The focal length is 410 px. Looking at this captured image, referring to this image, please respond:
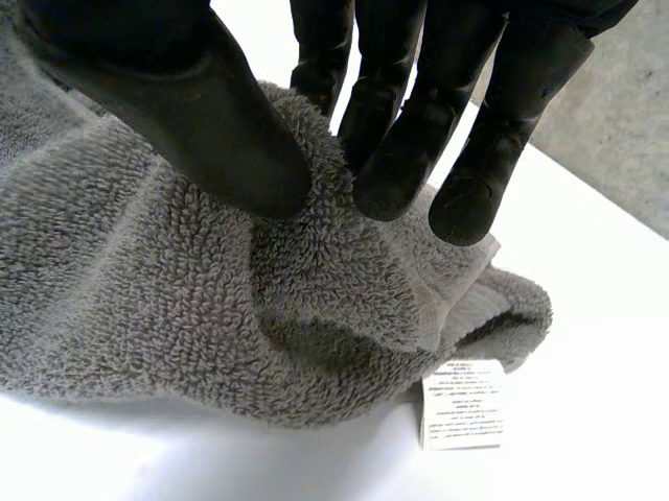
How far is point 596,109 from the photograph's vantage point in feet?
1.906

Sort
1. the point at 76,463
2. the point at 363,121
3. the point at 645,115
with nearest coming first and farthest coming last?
the point at 363,121 < the point at 76,463 < the point at 645,115

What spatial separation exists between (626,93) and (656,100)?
0.120ft

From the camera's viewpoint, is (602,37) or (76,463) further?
(602,37)

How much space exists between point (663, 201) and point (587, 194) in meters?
0.094

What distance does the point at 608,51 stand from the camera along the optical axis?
55.8 cm

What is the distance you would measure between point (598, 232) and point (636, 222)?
9.6cm

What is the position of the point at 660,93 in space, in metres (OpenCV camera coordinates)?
(0.426, -0.199, 0.528)

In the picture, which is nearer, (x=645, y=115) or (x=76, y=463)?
(x=76, y=463)

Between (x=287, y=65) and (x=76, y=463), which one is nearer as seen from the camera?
(x=76, y=463)

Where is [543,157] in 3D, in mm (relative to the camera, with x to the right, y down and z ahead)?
(313, -133, 603)

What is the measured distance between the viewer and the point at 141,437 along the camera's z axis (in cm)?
26.5

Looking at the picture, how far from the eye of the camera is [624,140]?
56.5 centimetres

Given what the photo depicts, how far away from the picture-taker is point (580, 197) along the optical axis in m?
0.553

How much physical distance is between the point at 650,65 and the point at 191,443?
0.677 m

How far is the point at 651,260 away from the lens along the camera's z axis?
0.496 meters

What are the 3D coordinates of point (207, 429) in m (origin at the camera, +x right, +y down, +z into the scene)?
(-0.083, 0.123, 0.276)

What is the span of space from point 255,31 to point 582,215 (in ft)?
1.722

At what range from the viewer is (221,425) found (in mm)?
280

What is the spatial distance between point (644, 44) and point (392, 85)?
585 mm

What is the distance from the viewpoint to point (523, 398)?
0.341 m

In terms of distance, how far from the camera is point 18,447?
24.7cm

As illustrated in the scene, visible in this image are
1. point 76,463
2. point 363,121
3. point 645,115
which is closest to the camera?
point 363,121
